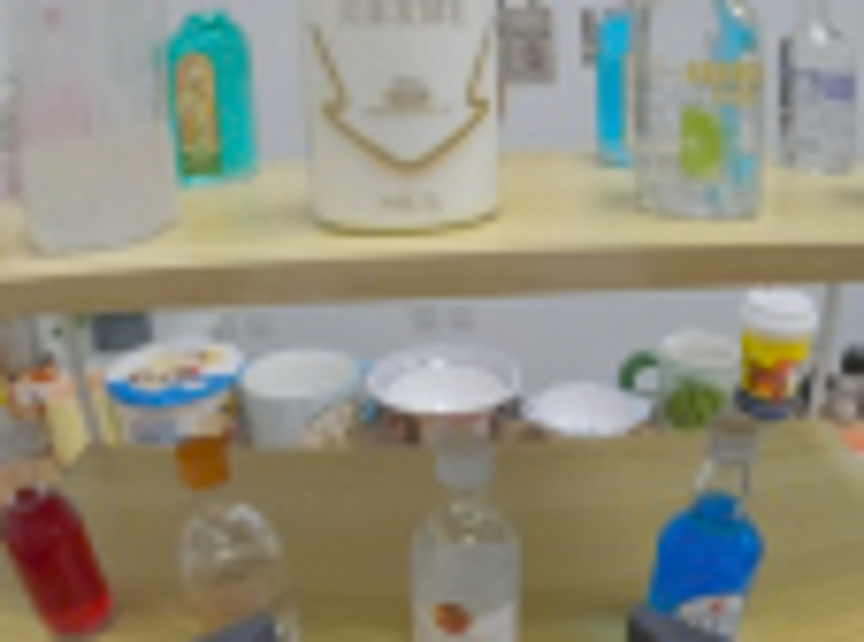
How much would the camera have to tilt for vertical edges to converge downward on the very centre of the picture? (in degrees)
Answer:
68 degrees
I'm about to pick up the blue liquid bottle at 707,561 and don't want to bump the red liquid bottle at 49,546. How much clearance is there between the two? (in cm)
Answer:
21.6 cm
